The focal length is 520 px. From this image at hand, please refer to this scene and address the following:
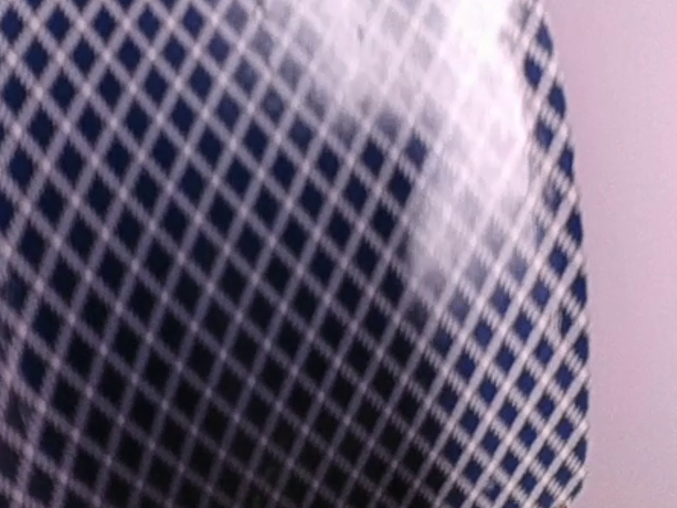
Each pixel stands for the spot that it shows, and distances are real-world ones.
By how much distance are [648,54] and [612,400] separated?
0.383 meters

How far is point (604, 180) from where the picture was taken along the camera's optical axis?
0.518 meters

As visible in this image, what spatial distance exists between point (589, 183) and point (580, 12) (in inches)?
7.96

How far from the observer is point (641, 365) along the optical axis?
491 mm

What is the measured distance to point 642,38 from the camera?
0.468 m

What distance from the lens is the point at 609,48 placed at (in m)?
0.498

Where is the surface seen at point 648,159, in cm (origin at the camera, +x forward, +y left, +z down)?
(48.1, -33.3, -10.0)

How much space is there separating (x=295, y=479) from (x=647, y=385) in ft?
1.843

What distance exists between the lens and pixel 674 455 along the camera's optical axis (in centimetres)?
45.9

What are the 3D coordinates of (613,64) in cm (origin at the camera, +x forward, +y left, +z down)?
(49.8, -31.0, -20.9)

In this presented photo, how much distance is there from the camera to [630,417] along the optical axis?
498mm

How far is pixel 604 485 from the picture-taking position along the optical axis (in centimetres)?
51.2

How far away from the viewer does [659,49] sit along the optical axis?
457 millimetres

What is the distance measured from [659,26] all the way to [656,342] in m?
0.340

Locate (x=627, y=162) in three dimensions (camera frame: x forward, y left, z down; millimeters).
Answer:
(498, -315, -98)

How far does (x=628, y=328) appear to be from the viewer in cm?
50.1

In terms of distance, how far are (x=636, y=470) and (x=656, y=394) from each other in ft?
0.306
